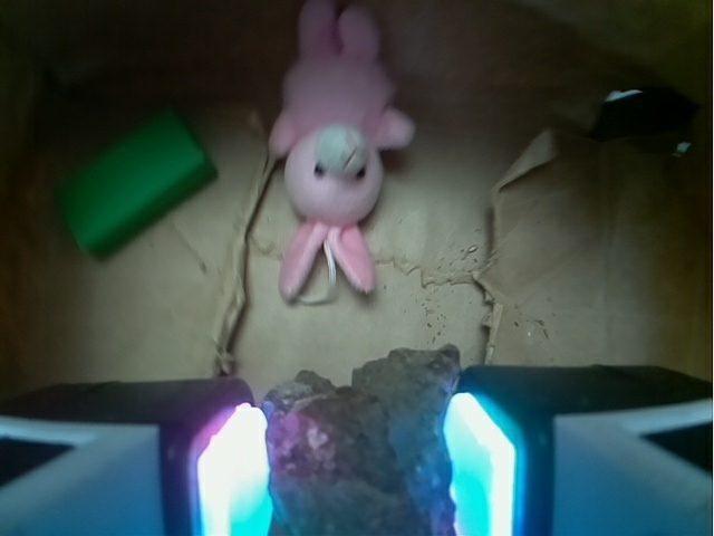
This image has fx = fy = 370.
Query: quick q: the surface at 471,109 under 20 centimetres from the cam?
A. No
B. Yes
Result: B.
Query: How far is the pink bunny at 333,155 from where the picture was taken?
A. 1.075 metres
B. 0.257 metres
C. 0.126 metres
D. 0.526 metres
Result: C.
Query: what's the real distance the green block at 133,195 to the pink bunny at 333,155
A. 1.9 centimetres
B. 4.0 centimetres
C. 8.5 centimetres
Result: C.
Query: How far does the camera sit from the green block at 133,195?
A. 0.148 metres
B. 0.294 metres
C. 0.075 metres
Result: A.
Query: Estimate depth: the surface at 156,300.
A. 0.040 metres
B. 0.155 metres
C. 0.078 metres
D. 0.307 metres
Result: B.
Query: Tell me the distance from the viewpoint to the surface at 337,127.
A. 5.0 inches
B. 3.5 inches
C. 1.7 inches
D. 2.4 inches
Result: A.
